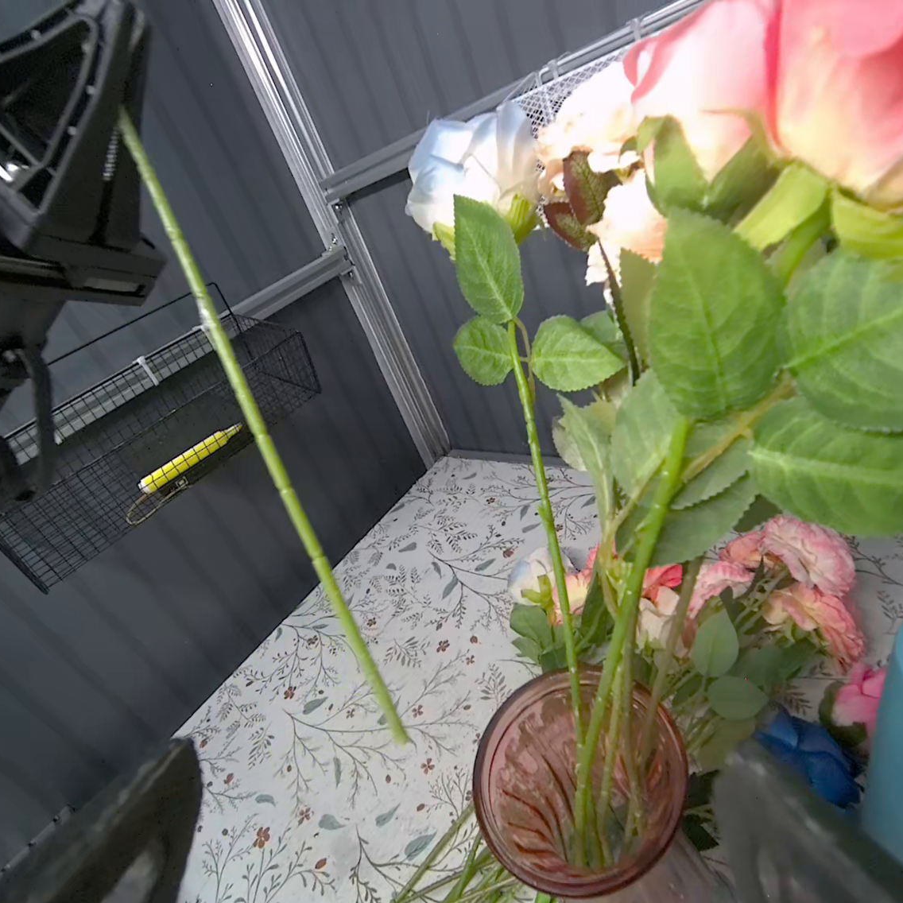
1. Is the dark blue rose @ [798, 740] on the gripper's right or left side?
Right
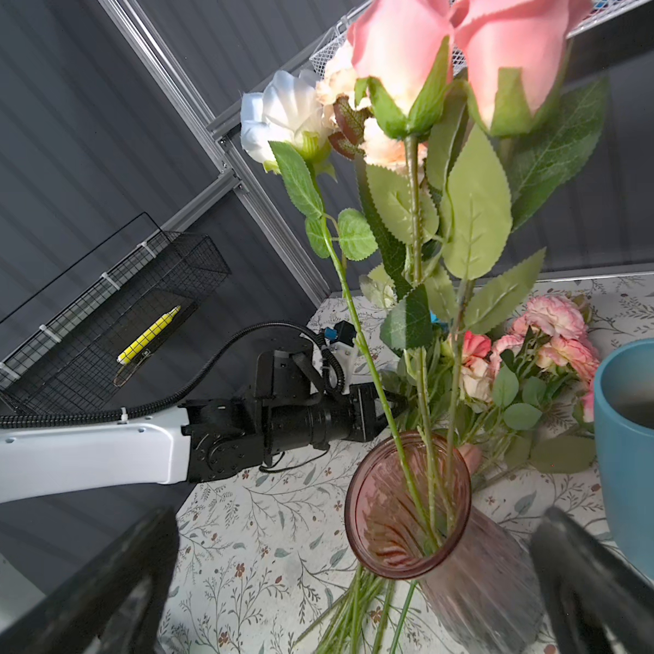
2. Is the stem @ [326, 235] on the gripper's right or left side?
Left
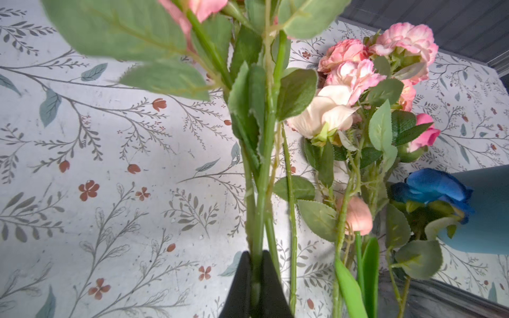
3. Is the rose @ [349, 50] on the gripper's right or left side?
Right
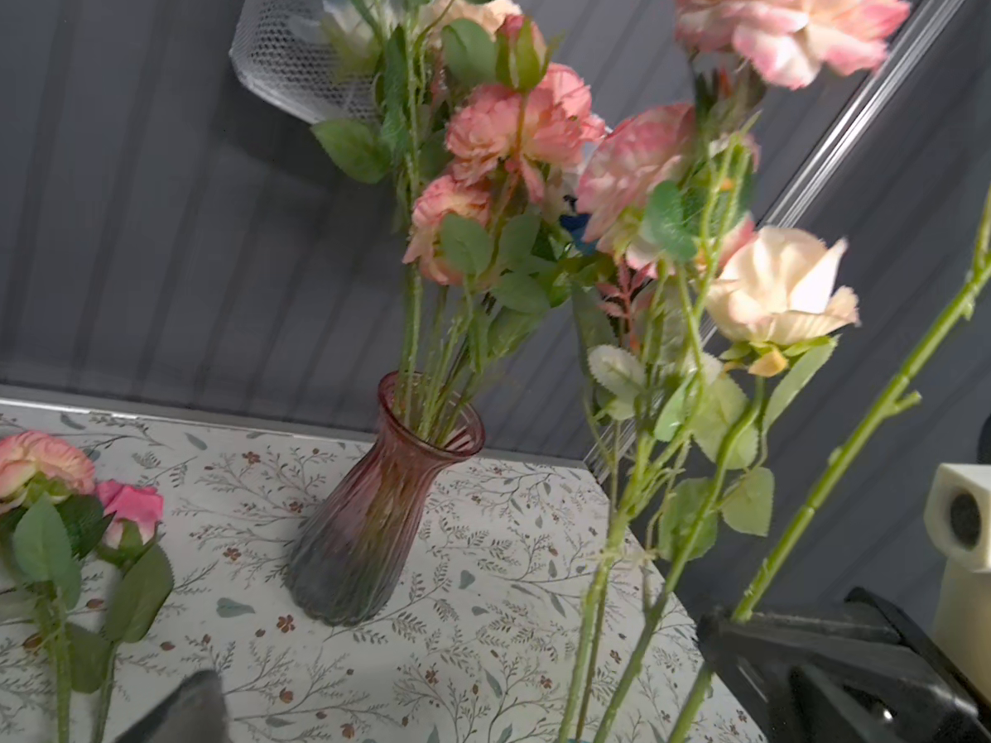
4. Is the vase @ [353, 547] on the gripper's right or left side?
Left
